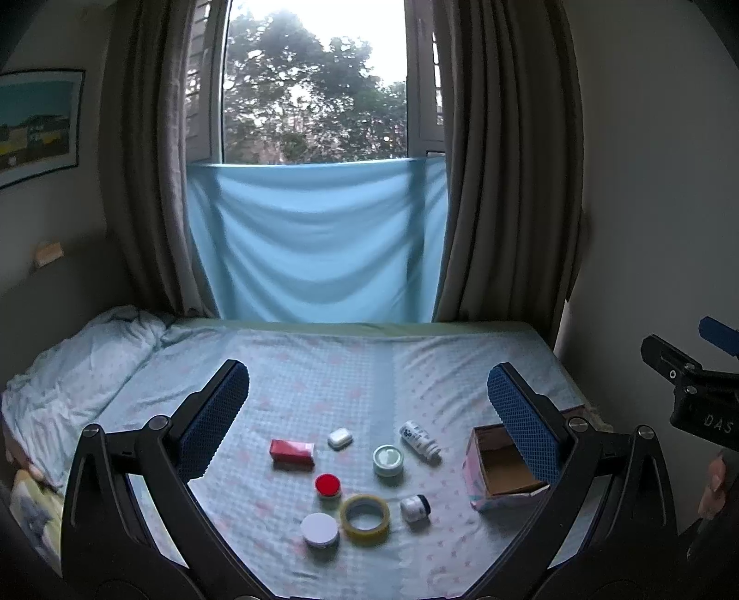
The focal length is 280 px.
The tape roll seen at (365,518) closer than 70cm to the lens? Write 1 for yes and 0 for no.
1

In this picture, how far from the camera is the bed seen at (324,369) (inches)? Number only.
33.6

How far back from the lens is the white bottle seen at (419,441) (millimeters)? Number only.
571

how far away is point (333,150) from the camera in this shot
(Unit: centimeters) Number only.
111.4

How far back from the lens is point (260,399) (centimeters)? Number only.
72.3

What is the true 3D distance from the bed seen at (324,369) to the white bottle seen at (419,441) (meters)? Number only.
0.392

